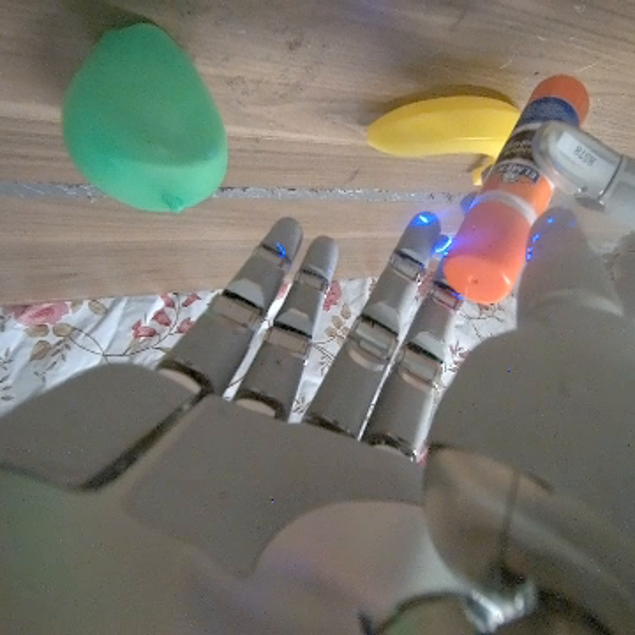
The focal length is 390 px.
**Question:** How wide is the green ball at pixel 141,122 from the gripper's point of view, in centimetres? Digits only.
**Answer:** 6.6

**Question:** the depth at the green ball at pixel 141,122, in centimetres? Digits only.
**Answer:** 17.0

